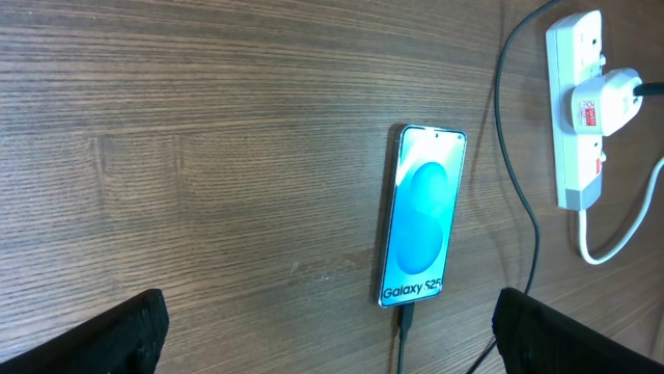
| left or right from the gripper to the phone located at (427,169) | Right |
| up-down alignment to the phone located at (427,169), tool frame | 3 cm down |
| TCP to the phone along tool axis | 17 cm |
